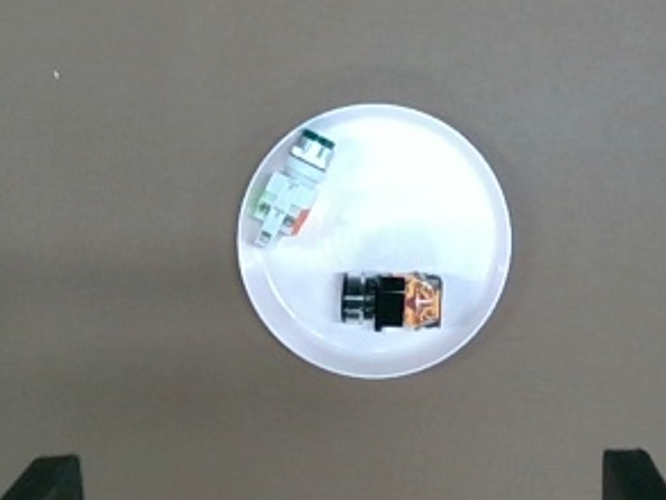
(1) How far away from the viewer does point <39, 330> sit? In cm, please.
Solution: Around 64 centimetres.
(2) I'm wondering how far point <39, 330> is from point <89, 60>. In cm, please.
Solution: My estimate is 19 centimetres.
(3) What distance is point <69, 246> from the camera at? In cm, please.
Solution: Looks like 63 centimetres.
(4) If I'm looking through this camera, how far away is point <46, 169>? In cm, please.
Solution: Approximately 63 centimetres.
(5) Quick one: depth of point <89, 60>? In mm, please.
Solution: It's 620 millimetres away.
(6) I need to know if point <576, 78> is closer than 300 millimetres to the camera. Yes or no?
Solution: No
